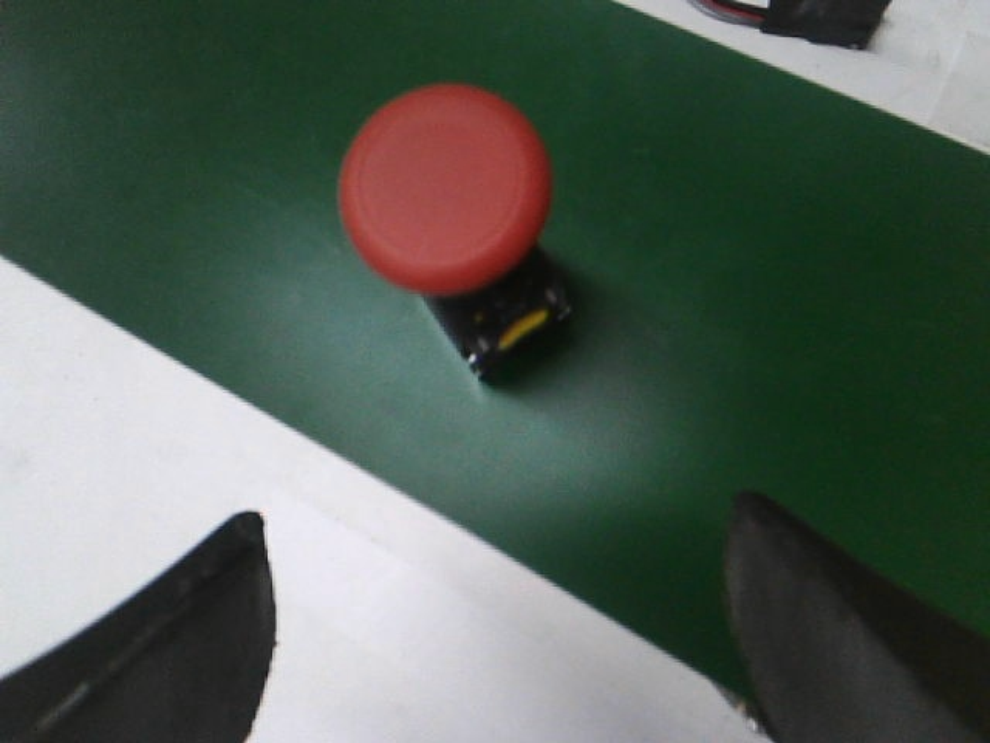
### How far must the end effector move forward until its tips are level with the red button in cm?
3.7 cm

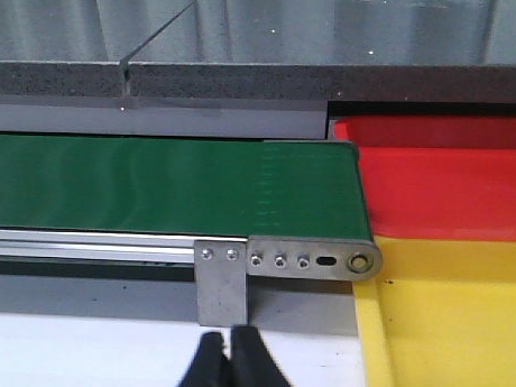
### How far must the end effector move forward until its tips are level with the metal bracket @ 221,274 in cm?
21.8 cm

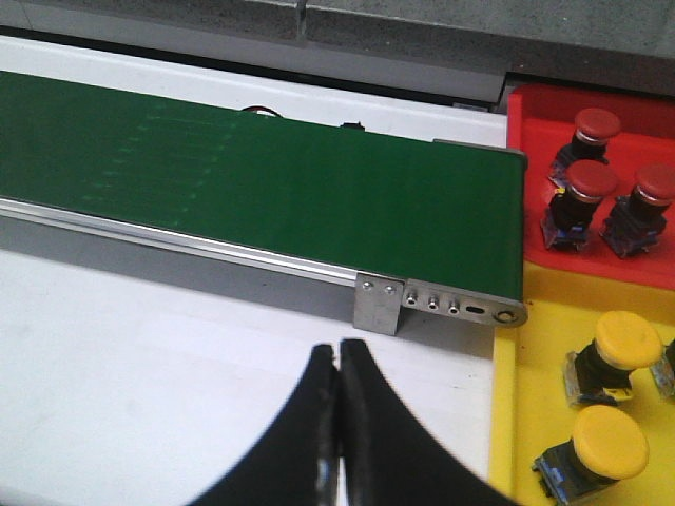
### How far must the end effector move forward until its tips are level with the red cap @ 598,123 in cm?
35.4 cm

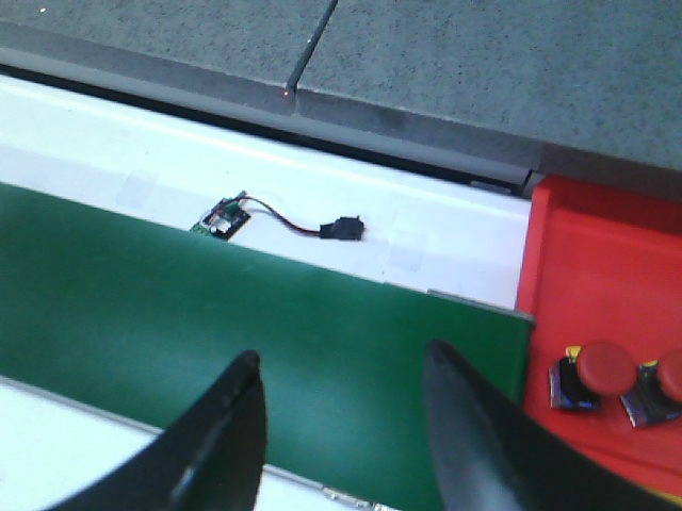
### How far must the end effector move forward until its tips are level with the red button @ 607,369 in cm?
20.3 cm

